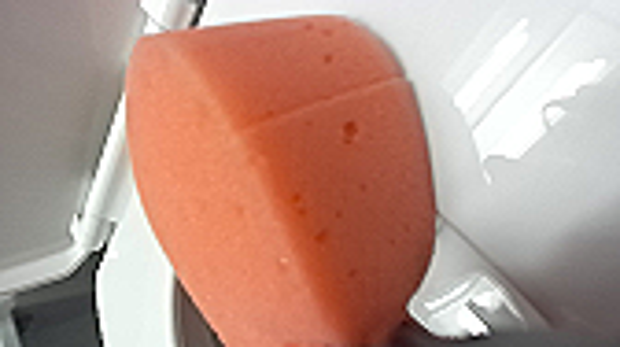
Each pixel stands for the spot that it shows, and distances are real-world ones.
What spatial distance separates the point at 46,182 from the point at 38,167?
0.048 feet

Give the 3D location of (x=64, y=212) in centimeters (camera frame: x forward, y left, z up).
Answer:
(26.2, 19.4, -2.9)

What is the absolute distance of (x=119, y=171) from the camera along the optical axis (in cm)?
23.9

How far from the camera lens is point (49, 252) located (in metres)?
0.276

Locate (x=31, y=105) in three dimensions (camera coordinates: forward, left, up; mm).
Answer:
(204, 172, 45)

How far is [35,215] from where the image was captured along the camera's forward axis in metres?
0.251

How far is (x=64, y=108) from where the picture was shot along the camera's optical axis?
0.705 ft

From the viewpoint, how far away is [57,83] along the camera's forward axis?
20.3 cm

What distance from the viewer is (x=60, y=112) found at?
21.5 cm

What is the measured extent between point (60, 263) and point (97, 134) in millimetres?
132

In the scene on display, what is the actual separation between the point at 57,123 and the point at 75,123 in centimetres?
1.0

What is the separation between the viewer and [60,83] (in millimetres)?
204

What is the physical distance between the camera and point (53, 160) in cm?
23.2

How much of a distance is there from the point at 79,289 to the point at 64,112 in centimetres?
77.6

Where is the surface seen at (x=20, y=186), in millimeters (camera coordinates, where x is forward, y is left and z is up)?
(231, 203, -7)

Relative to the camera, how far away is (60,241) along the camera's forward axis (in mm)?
277
